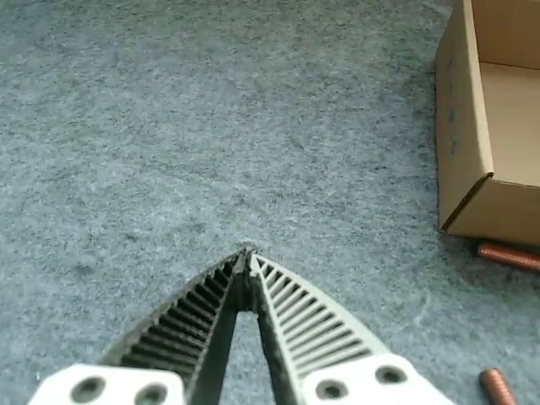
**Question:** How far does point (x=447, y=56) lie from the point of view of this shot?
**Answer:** 24.7 centimeters

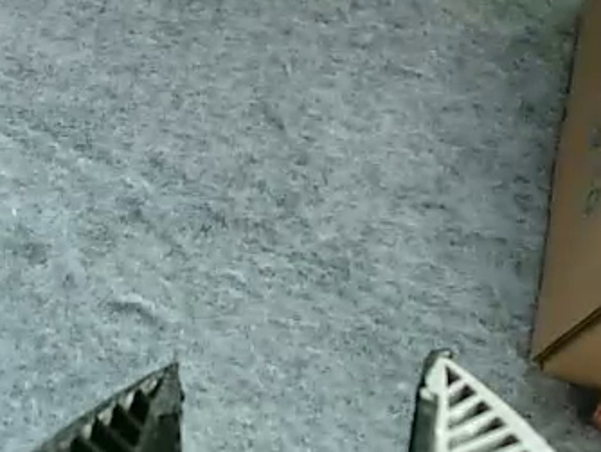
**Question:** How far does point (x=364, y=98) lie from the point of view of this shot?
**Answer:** 25.4 centimeters

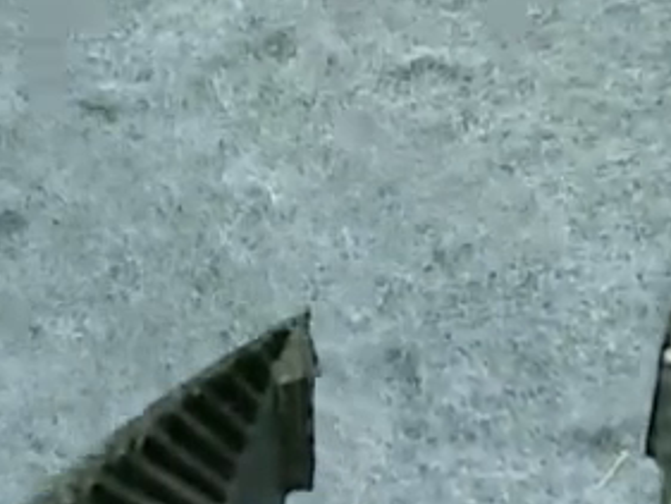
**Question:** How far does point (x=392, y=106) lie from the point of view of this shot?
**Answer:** 19.1 centimeters

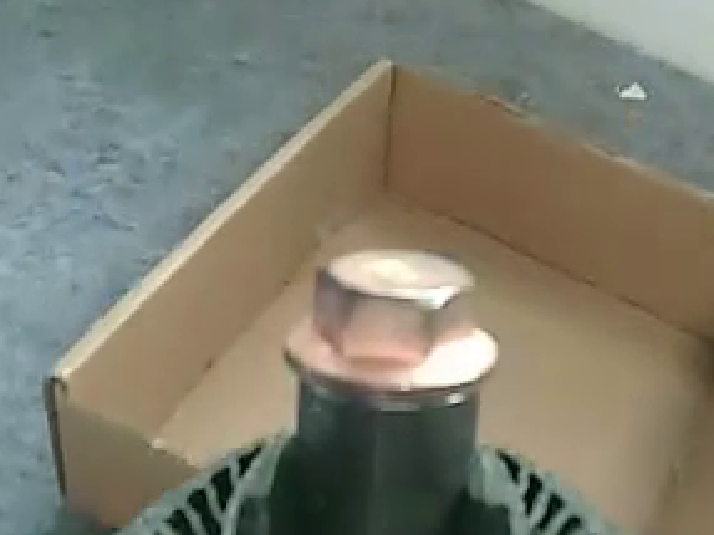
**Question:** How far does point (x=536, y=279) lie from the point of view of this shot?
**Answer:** 35.2 centimeters

